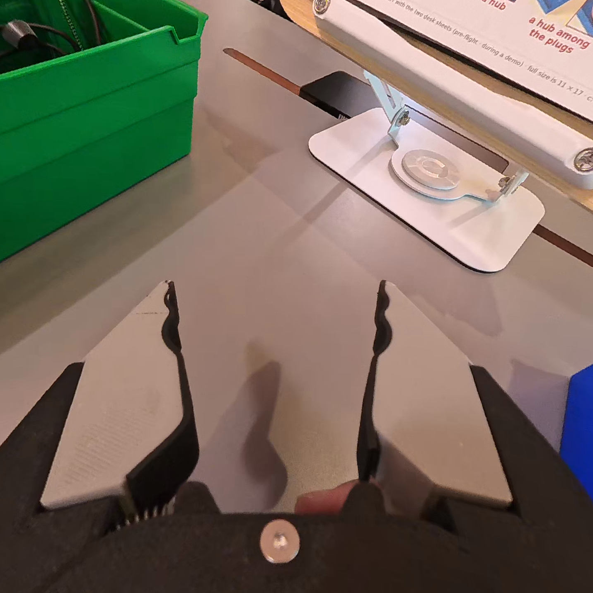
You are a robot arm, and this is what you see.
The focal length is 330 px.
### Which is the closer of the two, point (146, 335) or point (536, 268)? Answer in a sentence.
Point (146, 335) is nearer the lens.

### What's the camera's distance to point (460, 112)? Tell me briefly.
Roughly 215 millimetres.

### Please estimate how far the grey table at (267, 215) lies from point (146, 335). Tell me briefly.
~206 millimetres

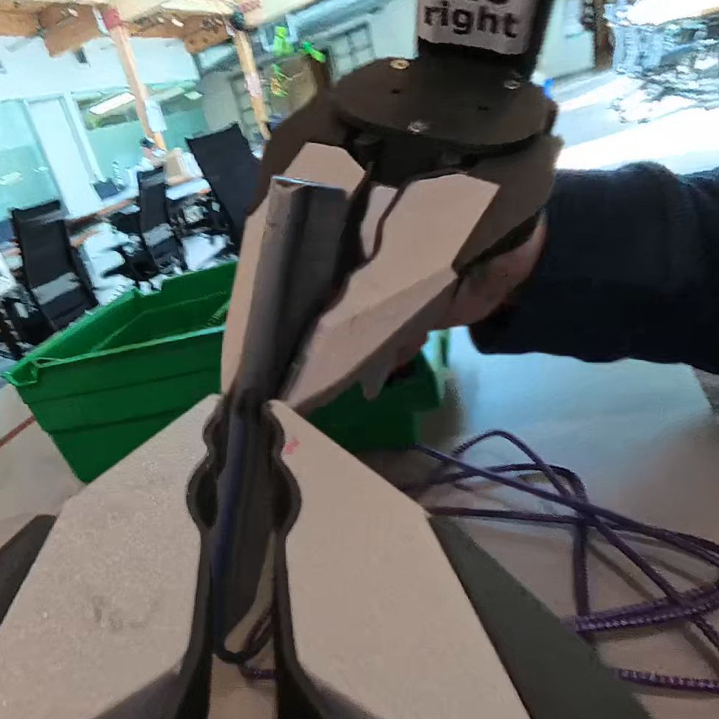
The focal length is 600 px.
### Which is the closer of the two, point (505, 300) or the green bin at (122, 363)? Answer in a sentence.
Point (505, 300) is nearer the lens.

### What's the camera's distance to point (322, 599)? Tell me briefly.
Roughly 77 millimetres.

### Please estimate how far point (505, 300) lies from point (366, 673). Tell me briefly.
~256 millimetres

